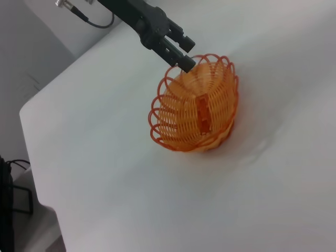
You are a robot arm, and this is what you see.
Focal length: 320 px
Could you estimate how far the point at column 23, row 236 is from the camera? Around 0.842 m.
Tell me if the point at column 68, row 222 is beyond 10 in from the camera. yes
